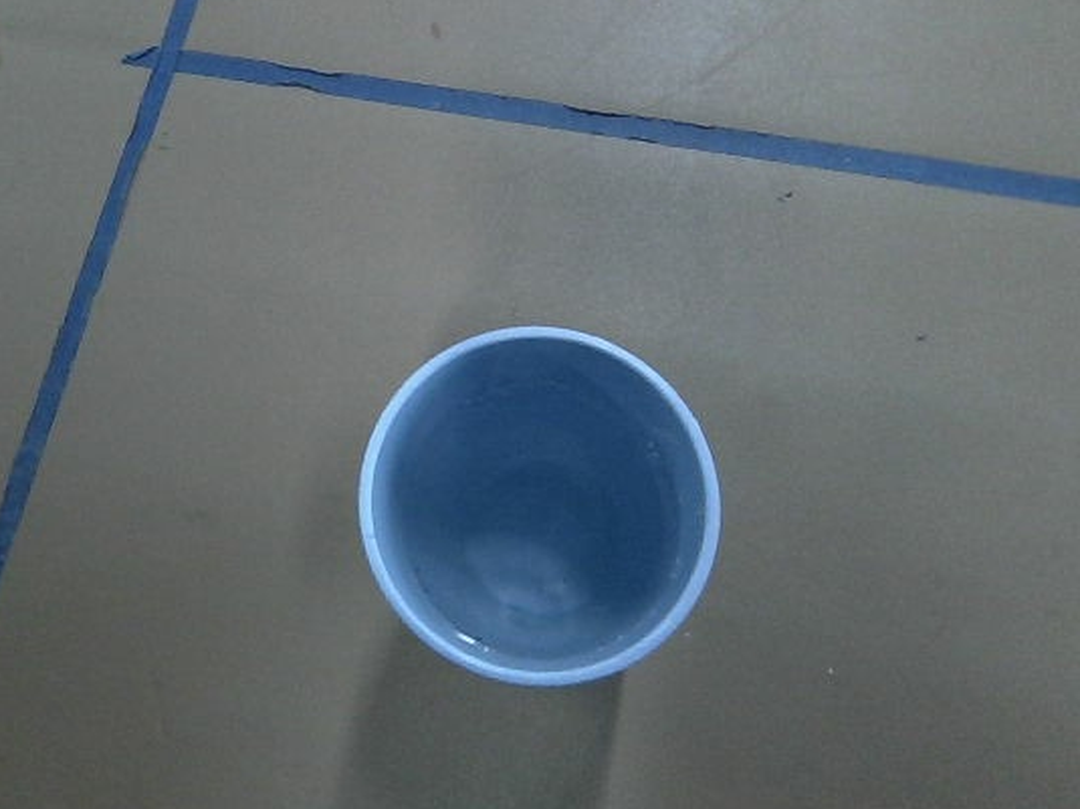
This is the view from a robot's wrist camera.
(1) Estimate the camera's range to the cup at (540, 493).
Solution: Depth: 29 cm.
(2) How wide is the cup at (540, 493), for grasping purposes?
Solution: That'd be about 8 cm.
